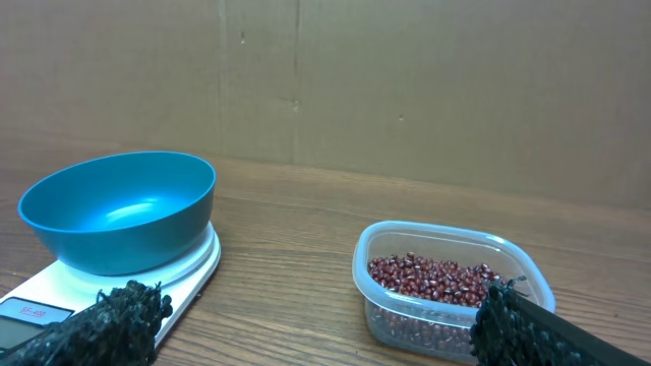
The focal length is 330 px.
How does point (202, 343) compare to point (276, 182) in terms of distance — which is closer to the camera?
point (202, 343)

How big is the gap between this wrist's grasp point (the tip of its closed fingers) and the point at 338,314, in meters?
0.24

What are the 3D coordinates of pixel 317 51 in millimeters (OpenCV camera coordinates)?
(-8, -219, 556)

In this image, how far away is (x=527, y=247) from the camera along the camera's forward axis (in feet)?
1.43

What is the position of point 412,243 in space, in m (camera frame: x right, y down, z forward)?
(0.092, 0.064, 0.339)

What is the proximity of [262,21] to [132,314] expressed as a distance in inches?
22.22

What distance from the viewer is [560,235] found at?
46.4 cm

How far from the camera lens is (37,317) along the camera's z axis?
275 mm

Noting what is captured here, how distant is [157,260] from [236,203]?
207mm

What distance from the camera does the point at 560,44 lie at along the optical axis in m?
0.48

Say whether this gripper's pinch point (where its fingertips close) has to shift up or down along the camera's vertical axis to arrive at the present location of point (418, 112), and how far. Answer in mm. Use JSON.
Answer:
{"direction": "up", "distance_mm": 153}

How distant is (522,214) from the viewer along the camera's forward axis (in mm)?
517

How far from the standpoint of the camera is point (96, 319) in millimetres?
69

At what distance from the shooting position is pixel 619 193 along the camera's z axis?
552 mm

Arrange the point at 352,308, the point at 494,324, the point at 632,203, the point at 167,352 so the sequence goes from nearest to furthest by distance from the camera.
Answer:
the point at 494,324 → the point at 167,352 → the point at 352,308 → the point at 632,203

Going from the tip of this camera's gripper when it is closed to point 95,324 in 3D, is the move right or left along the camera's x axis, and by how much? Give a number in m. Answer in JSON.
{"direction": "left", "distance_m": 0.047}

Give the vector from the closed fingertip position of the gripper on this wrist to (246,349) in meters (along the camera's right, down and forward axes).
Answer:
(-0.065, 0.109, 0.185)

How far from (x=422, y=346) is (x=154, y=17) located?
2.150 ft

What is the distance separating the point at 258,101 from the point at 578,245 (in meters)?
0.55

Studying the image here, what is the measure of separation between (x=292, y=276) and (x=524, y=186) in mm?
454

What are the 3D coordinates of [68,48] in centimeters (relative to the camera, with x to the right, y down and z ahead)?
(-49.6, -26.0, 63.9)

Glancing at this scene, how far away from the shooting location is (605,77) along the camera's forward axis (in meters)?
0.49

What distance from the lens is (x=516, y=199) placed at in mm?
561

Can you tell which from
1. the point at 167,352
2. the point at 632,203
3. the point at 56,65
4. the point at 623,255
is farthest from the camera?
the point at 56,65

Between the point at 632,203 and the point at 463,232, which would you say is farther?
the point at 632,203

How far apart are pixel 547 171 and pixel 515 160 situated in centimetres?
5.8

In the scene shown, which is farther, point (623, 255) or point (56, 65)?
point (56, 65)
